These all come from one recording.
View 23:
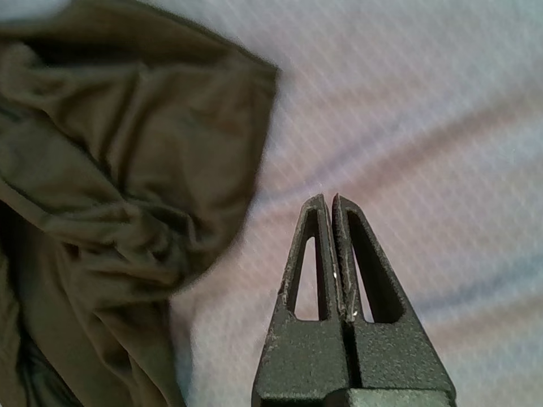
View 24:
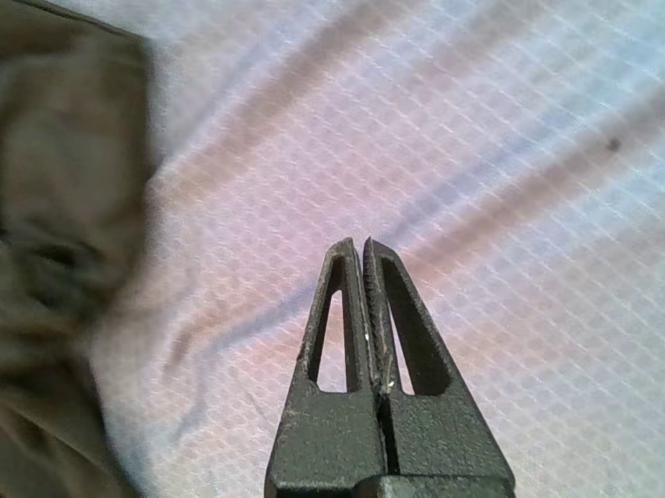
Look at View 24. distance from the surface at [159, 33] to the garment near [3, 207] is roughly 14.6 cm
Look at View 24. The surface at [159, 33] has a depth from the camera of 23.8 cm.
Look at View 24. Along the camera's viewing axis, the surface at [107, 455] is 28.4 cm out.
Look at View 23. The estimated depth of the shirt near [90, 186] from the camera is 28.3 cm.
